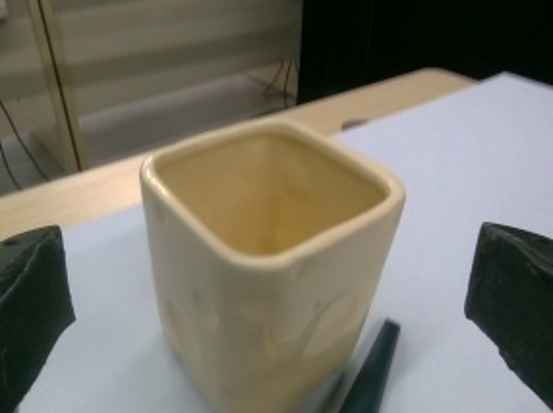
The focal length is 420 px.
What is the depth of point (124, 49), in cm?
139.3
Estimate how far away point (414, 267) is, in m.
0.28
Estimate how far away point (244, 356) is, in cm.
15.1
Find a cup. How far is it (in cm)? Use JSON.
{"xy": [269, 271], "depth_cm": 12.4}
